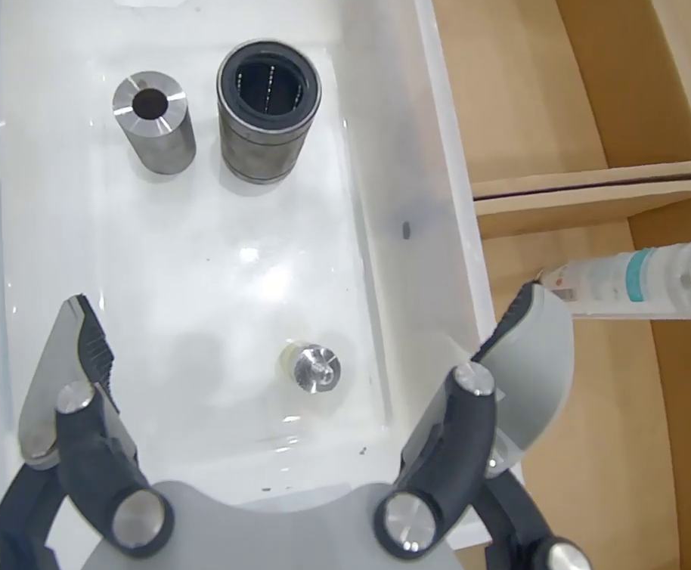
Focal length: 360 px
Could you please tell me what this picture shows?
A robot gripper is held over a white tray containing three metal parts, with cardboard compartments and a white bottle to the right.
What's the distance between the small white bottle at <654, 277> and the point at <531, 23>, in meters? Roughly is fine. Leave out the unit.
0.24
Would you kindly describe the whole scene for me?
The view looks down past two grey and black gripper fingers into a white plastic tray. Two hollow metal cylinders stand near the top of the tray, and a smaller shiny metal piece sits lower down. To the right are brown cardboard compartments, one of which holds a whitish bottle with a teal band.
the depth at the point at <509, 15>, in meters? Roughly is fine. Leave out the unit.
0.30
What depth would a depth sensor at the camera report for the bore at <149, 103>, in meters? Roughly is fine. Leave out the unit.
0.18
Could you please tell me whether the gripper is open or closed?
The gripper is open, with its fingers spread wide apart.
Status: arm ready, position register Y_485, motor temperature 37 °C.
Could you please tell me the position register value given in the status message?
It is Y_485.
